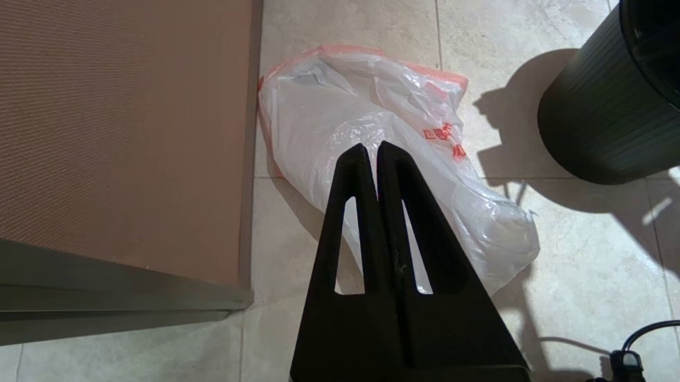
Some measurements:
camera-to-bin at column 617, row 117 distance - 54 cm
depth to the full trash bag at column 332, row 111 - 64 cm
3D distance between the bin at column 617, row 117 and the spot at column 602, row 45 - 9 cm
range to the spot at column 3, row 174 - 20 cm
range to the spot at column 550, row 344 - 64 cm
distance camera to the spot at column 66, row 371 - 62 cm
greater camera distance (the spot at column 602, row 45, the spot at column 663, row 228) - The spot at column 663, row 228
